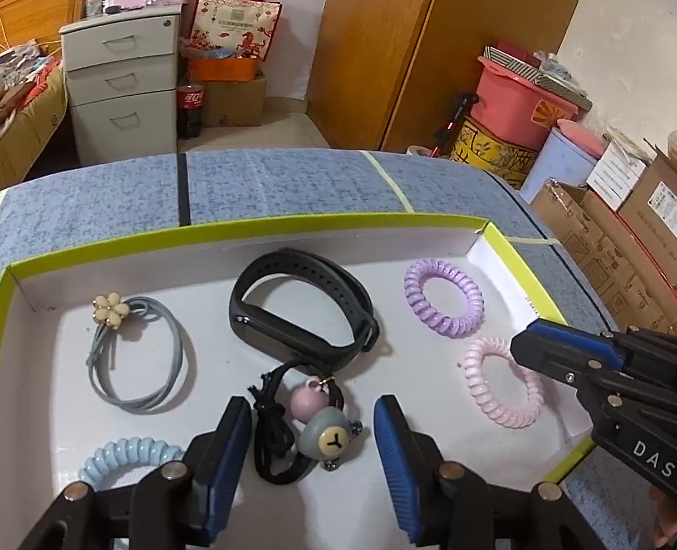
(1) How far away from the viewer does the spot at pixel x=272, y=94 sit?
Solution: The camera is 151.9 cm from the spot at pixel x=272, y=94.
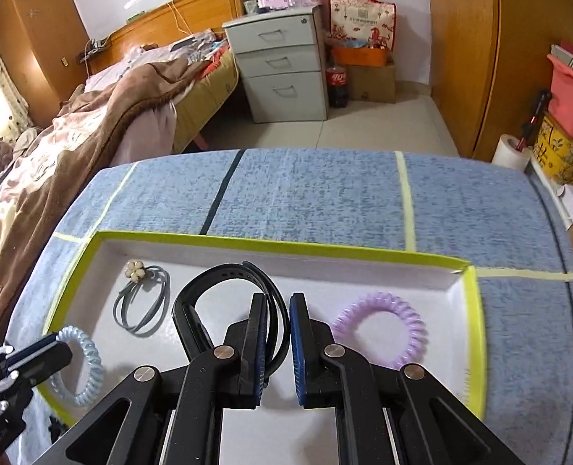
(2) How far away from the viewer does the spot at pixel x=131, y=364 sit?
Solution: The camera is 13.9 cm from the spot at pixel x=131, y=364.
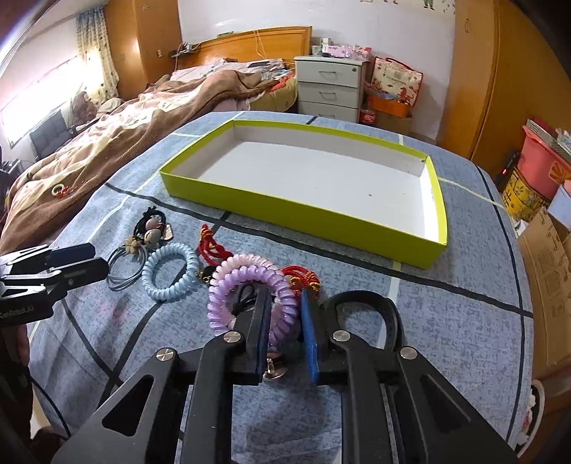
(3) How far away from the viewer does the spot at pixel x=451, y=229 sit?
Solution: The camera is 17.6 cm from the spot at pixel x=451, y=229.
